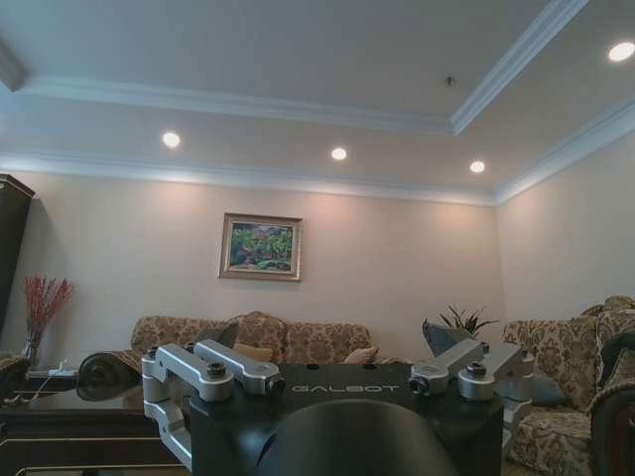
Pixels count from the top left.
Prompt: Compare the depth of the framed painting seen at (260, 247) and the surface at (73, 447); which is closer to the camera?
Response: surface at (73, 447)

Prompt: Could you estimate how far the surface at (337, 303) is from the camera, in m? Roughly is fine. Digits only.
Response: 3.78

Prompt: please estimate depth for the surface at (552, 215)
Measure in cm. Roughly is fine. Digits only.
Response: 352

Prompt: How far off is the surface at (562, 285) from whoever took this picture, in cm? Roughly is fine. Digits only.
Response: 332

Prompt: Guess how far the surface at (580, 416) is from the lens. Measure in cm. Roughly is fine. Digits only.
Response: 181

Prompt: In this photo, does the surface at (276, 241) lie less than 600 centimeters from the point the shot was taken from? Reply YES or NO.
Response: YES

